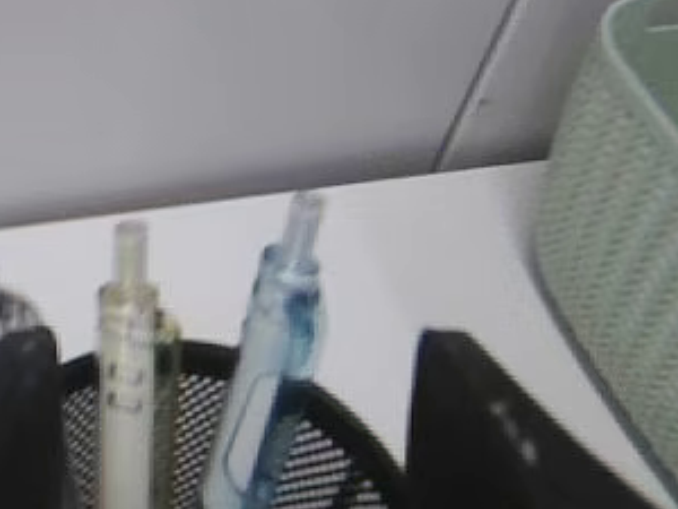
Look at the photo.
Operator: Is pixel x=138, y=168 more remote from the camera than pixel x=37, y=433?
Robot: Yes
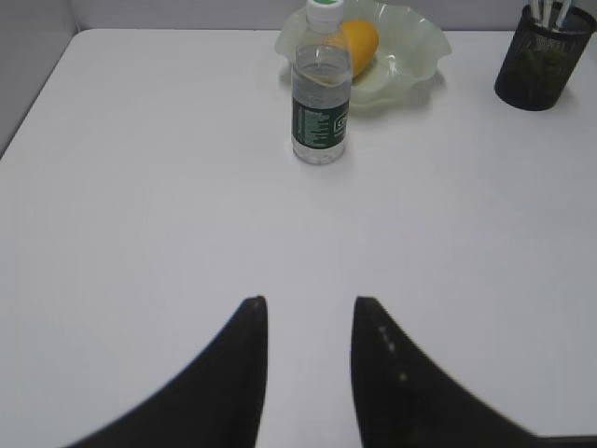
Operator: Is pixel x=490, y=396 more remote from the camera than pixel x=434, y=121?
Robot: No
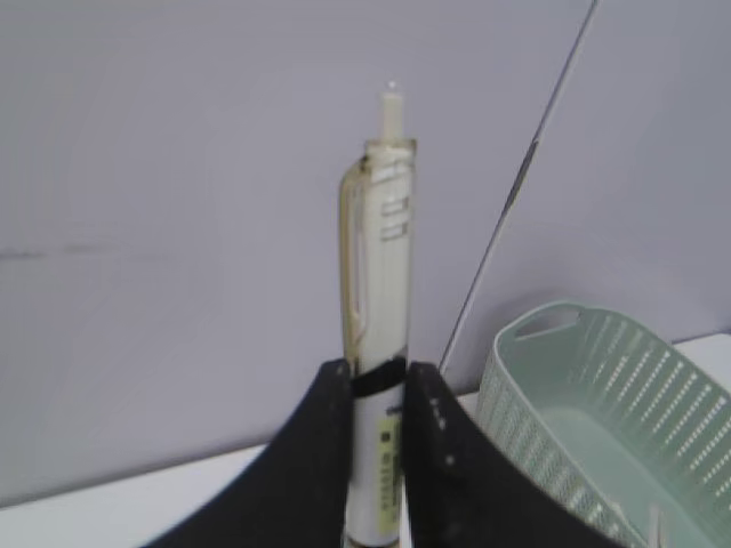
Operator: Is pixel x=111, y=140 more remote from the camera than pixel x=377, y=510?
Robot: Yes
